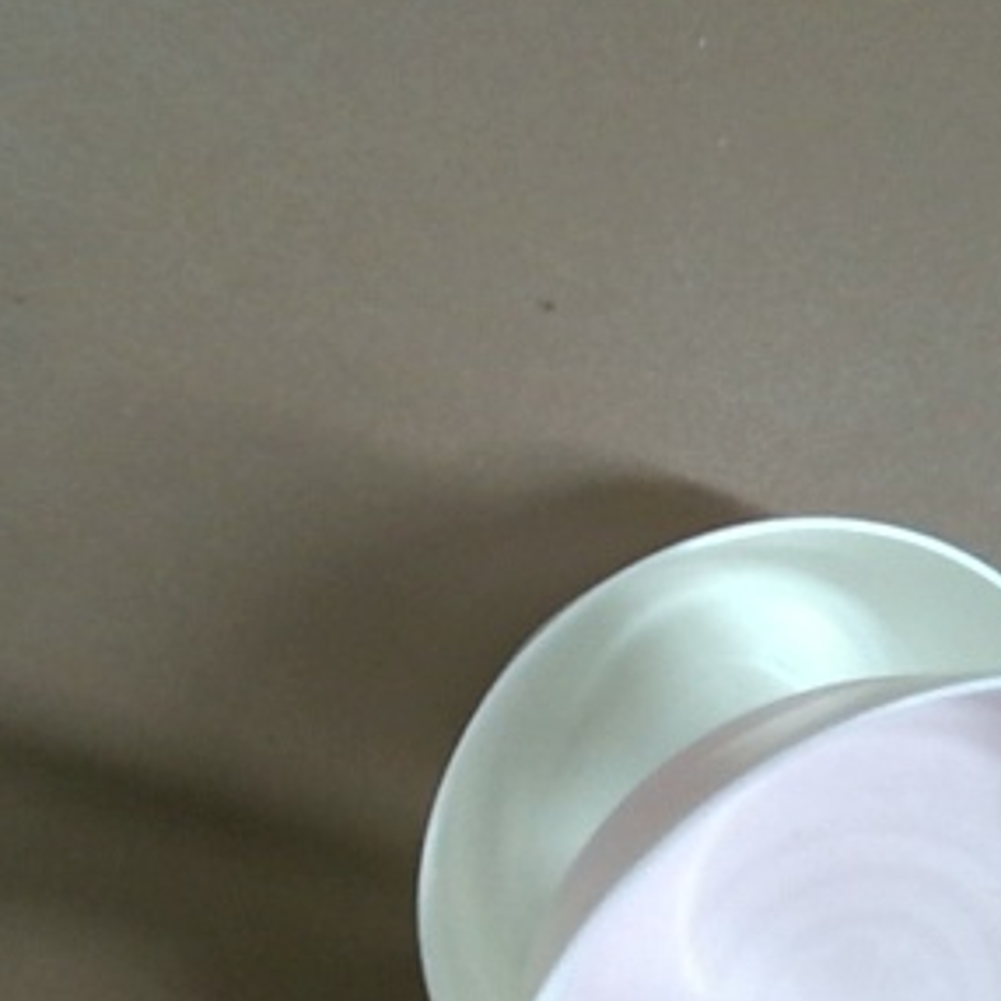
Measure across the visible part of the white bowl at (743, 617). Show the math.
Physical span ~ 10.8 cm
Edge pixels: (418, 913), (947, 546)
Span in the image = sqrt((947 - 418)**2 + (913 - 546)**2) = 644 px
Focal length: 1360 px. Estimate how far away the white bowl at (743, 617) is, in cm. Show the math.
Depth = focal length * physical span / span in the image = 1360 * 10.8 / 644 = 22.8 cm
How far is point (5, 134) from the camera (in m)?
0.20
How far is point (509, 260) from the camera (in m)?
0.22
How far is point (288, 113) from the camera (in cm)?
21.1
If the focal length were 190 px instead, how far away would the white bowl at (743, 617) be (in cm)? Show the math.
Depth = focal length * physical span / span in the image = 190 * 10.8 / 644 = 3.2 cm
